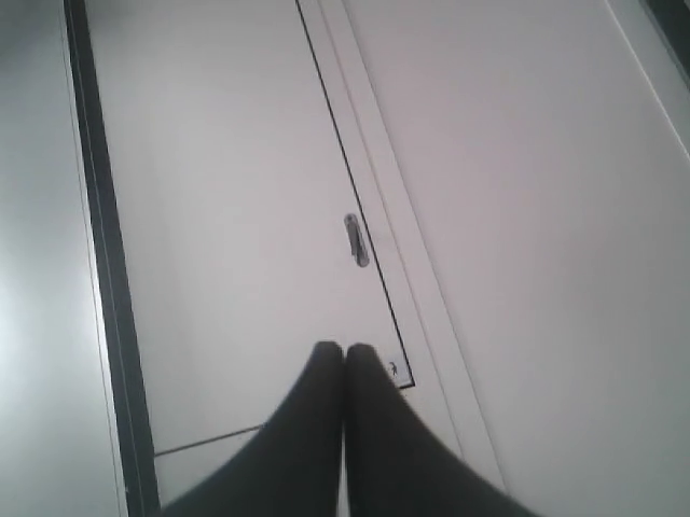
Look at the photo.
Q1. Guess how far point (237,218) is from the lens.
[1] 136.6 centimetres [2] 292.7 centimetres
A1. [1]

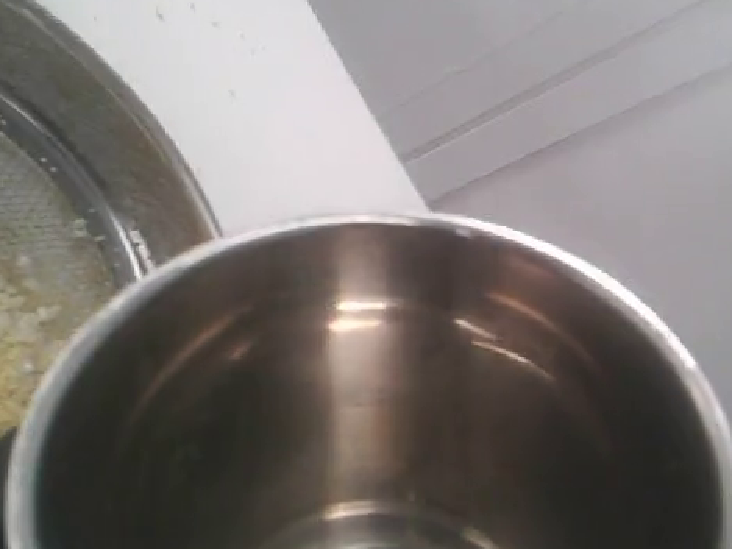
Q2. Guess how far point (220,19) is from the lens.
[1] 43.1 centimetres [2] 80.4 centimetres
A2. [1]

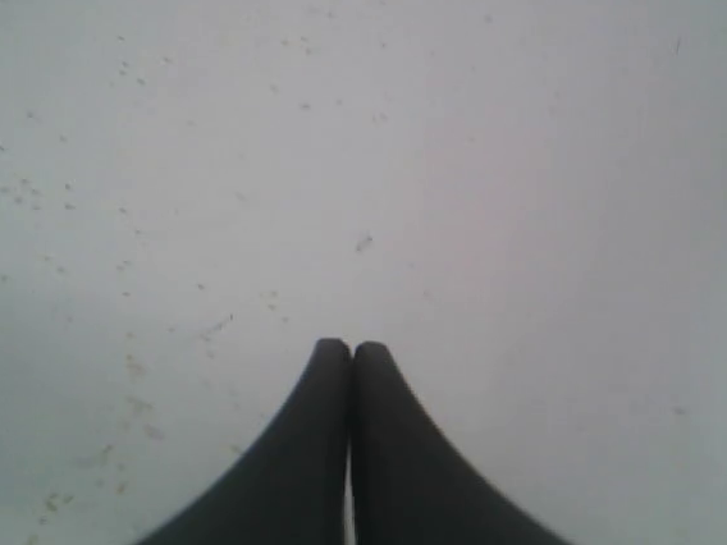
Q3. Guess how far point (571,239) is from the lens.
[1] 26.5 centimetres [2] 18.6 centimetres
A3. [1]

